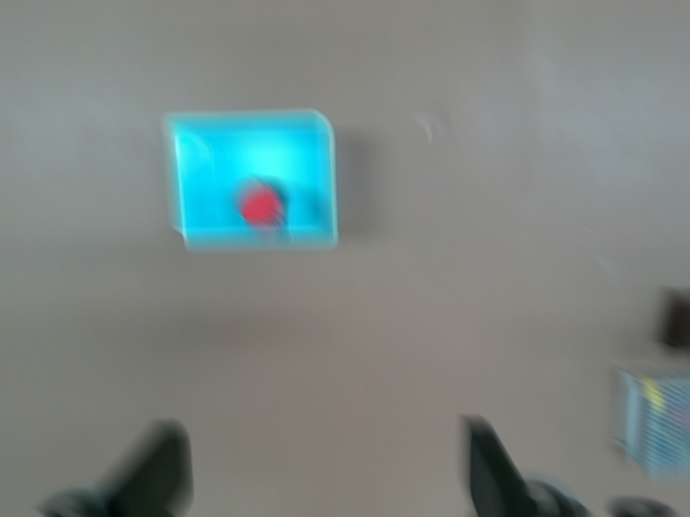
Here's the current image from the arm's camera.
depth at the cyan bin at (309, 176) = 19.8 inches
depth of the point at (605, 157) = 19.0 inches
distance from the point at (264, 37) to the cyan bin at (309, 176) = 5.8 inches
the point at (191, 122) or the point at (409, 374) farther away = The point at (409, 374)
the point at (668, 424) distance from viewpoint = 19.3 inches
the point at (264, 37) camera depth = 18.9 inches
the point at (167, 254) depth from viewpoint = 20.5 inches
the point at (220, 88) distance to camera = 19.3 inches
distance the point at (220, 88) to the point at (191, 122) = 3.1 inches
